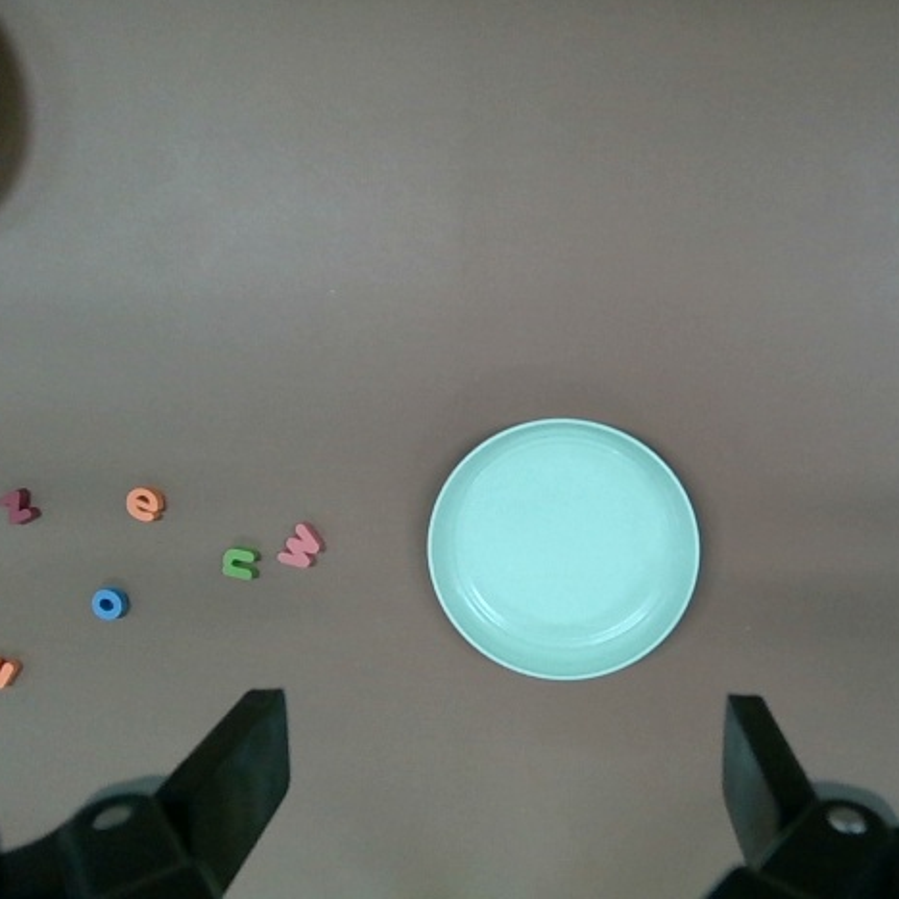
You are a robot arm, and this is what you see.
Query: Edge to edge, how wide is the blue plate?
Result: 198 mm
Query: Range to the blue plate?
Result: 562 mm
